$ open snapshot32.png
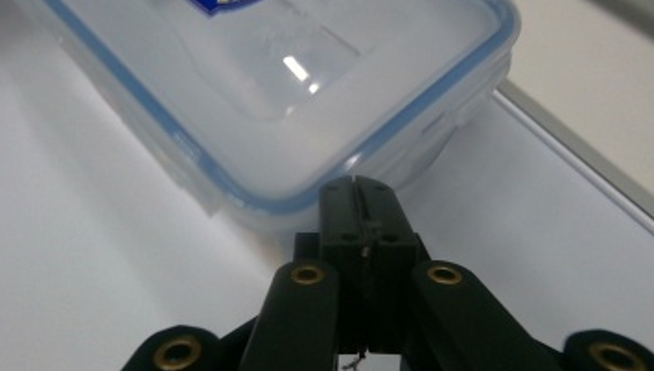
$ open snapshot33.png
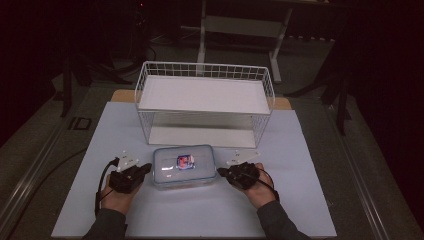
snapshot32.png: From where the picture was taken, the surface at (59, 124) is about 196 millimeters away.
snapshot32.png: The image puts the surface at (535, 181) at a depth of 187 millimeters.
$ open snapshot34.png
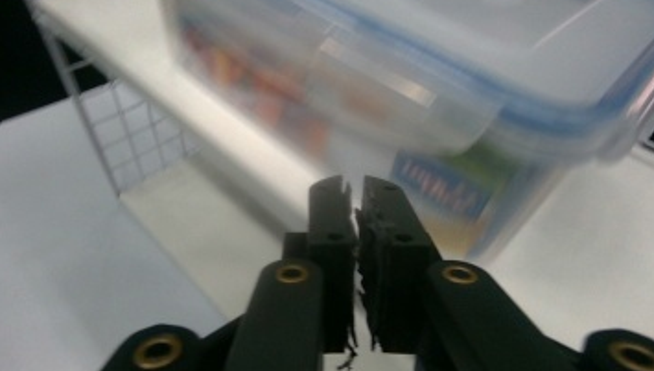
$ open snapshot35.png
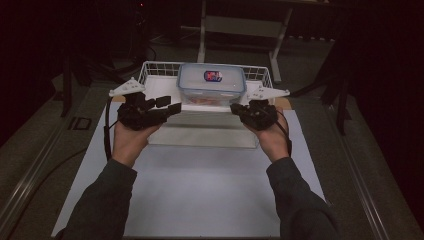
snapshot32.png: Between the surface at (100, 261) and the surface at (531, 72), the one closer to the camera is the surface at (100, 261).
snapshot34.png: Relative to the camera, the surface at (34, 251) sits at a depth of 346 millimeters.
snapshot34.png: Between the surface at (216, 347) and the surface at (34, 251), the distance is 377 millimeters.
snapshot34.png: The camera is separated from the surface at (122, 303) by 322 millimeters.
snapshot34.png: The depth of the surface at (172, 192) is 391 millimeters.
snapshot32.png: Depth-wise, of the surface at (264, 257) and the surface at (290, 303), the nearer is the surface at (290, 303).
